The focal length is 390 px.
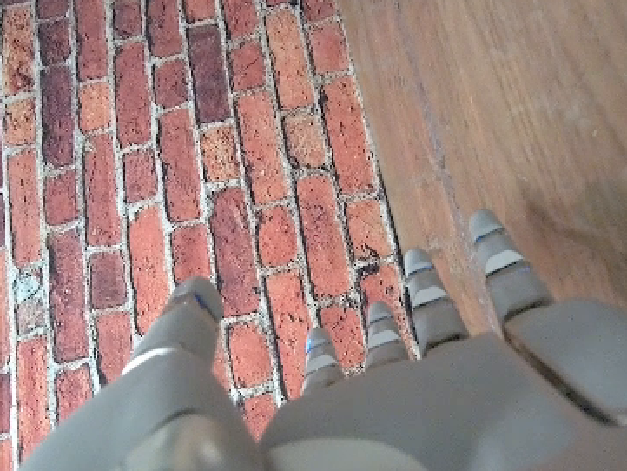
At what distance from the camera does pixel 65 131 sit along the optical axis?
2.299ft

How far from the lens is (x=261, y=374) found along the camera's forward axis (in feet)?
1.807

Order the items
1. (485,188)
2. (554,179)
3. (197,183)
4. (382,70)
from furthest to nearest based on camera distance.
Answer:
(197,183), (382,70), (485,188), (554,179)

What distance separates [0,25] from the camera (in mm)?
783

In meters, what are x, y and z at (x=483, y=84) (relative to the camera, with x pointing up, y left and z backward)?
(0.077, -0.096, -0.220)

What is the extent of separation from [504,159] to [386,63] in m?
0.262

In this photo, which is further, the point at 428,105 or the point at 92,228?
the point at 92,228

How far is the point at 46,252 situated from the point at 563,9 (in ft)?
2.407

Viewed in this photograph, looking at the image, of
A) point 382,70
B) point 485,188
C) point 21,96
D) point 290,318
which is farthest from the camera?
point 21,96

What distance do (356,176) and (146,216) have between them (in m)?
0.342

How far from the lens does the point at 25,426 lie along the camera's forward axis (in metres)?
0.582

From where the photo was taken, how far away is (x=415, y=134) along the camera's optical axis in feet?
1.224

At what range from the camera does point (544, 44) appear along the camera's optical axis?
0.161m

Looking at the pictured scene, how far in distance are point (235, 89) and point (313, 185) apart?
210 mm

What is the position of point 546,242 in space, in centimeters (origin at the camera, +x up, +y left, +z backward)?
(-0.3, -11.4, -18.4)

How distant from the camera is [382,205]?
59.3 cm

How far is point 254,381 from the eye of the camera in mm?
550

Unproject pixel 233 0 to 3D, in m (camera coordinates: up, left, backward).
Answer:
(0.379, 0.139, -0.726)

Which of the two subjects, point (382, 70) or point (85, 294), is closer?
point (382, 70)

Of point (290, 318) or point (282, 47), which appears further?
point (282, 47)

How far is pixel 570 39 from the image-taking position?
5.73 inches

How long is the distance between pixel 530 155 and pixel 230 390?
1.622 feet

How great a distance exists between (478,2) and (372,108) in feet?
1.148
